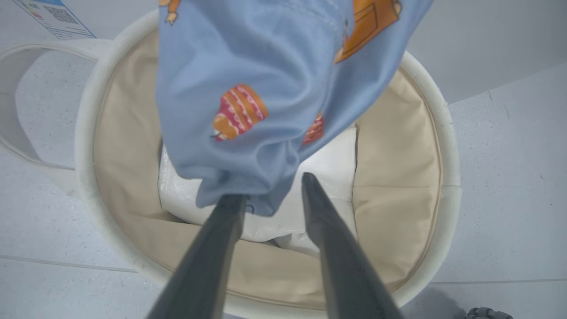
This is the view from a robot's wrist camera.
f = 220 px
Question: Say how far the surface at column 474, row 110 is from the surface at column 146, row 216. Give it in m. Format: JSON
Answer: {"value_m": 0.670}

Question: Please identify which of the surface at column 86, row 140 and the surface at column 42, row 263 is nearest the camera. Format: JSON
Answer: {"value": "surface at column 86, row 140"}

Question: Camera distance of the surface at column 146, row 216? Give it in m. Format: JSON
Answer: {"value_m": 0.210}

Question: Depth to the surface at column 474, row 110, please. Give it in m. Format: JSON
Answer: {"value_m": 0.493}

